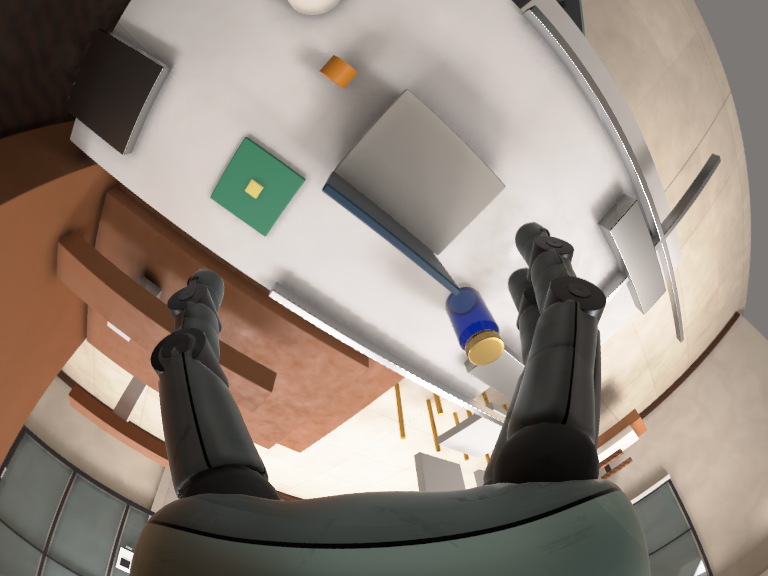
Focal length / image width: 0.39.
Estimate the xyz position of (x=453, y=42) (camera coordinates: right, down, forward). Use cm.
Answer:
(8.5, -30.1, 27.9)

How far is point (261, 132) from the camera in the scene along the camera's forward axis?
0.326 metres

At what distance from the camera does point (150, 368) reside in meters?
0.635

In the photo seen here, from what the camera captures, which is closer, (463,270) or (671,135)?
(463,270)

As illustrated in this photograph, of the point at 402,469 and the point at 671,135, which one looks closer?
the point at 671,135

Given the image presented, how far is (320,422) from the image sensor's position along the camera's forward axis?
32.27 inches

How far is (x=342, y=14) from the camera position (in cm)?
25.5

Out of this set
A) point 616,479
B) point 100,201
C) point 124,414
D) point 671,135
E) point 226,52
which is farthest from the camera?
point 616,479

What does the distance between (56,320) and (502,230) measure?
933 millimetres

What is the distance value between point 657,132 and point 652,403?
3.458m

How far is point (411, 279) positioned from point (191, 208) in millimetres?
345

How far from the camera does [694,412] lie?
2.073 metres

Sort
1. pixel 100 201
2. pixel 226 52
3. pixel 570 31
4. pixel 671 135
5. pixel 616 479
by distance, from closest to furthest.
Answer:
pixel 226 52 → pixel 570 31 → pixel 100 201 → pixel 671 135 → pixel 616 479

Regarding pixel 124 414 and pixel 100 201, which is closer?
pixel 100 201

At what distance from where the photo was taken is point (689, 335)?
6.713 ft

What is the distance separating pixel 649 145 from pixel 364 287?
187.7 centimetres

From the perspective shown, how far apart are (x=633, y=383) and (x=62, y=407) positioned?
583.0 centimetres

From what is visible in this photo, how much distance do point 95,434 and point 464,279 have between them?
139.96 inches

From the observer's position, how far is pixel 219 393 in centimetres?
6.5

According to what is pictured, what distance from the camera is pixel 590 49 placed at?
323 mm

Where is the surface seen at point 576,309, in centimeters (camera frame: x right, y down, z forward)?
(4.7, 0.5, 6.4)

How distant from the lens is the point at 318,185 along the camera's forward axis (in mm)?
369

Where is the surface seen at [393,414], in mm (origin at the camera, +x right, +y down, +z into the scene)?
(69, 915, 2061)
